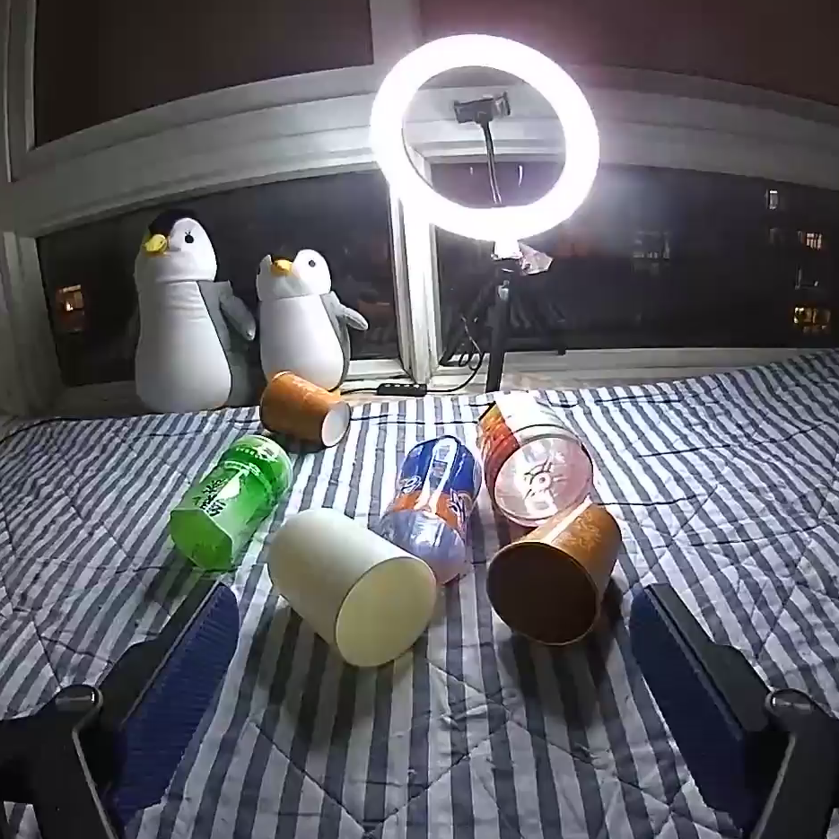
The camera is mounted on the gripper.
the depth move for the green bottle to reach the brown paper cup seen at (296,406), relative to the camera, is farther
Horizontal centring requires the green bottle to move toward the right.
